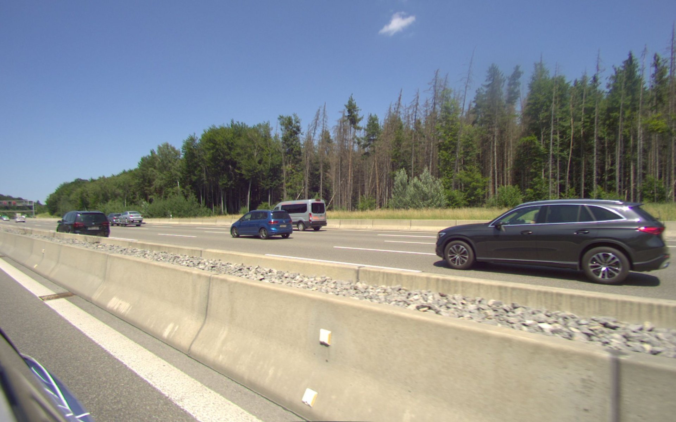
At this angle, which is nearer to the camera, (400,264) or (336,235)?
(400,264)

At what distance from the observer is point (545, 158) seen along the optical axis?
5103cm

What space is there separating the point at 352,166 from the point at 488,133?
28.0 m

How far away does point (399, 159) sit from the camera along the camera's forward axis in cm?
6327

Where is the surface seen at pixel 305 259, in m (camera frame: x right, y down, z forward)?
(-0.88, 1.52, 11.18)

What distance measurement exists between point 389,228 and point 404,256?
16242mm

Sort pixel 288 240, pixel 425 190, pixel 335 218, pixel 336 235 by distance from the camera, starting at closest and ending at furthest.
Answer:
pixel 288 240 → pixel 336 235 → pixel 335 218 → pixel 425 190

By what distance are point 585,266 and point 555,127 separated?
5413 centimetres

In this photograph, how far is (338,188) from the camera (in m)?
70.5

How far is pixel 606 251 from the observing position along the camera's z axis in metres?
6.69

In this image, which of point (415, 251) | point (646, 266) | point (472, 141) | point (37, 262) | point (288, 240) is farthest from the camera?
point (472, 141)

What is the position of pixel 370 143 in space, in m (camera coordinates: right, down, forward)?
(7.29, -12.57, 68.18)

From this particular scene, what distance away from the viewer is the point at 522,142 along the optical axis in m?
51.5

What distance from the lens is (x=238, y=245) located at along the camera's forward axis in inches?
658

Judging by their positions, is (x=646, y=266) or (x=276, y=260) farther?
(x=276, y=260)

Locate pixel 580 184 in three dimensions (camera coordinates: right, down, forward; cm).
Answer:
(4000, -405, 5673)

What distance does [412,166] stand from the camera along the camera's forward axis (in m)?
59.5

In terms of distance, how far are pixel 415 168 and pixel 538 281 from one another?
189 ft

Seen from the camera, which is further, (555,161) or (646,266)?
(555,161)

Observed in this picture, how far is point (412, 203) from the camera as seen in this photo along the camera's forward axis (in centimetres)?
4425

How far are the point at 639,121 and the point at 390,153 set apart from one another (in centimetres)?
3610

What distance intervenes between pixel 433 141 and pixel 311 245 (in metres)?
49.9

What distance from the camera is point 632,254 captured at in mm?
6470
